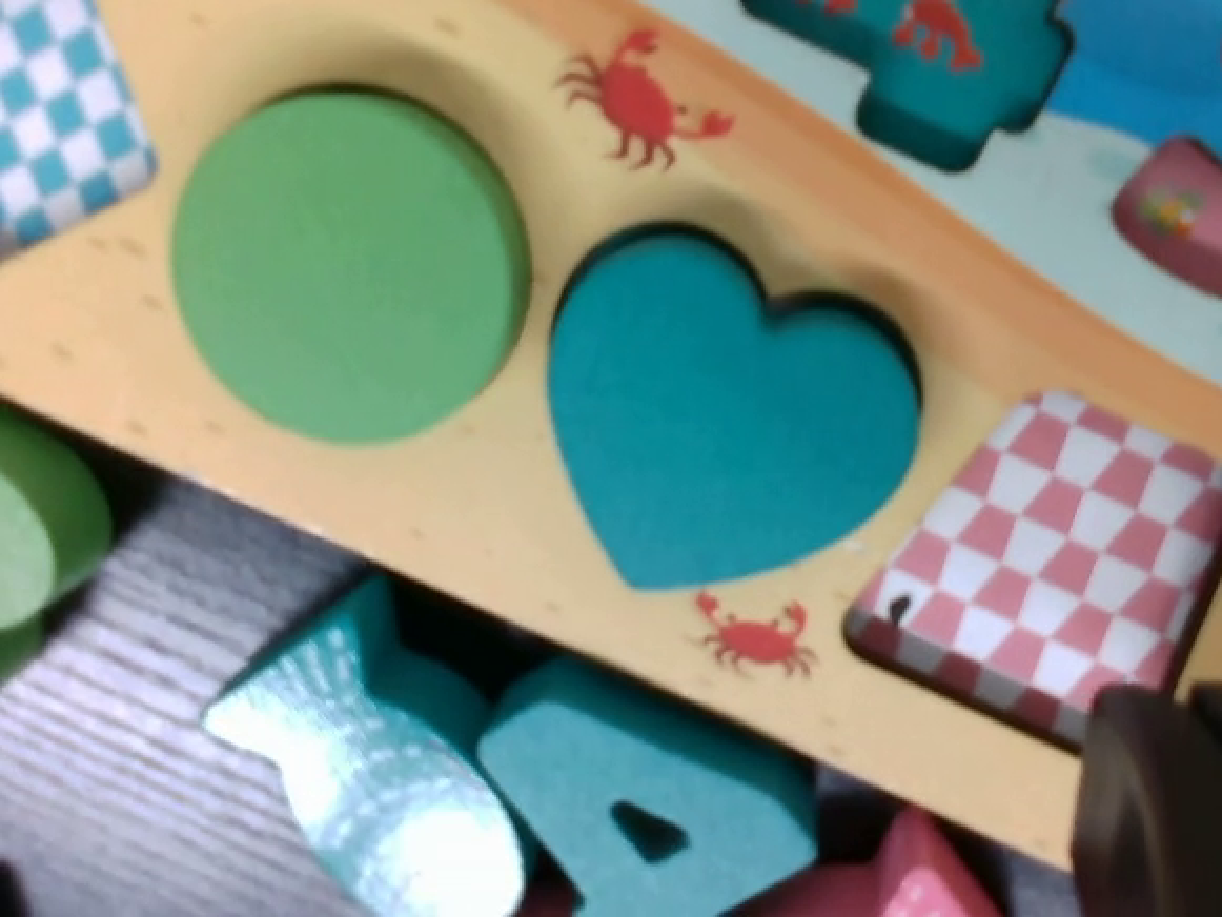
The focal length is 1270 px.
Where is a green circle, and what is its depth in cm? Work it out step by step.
Location: (348, 255)
Edges: (254, 115), (445, 414)
Span in the image = √((445 - 254)² + (414 - 115)²) = 355 px
Physical span ≈ 3.3 cm
Depth = focal length · physical span / span in the image = 1270 · 3.3 / 355 = 11.8 cm
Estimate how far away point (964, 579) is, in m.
0.135
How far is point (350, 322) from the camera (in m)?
0.123
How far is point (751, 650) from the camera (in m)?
0.135
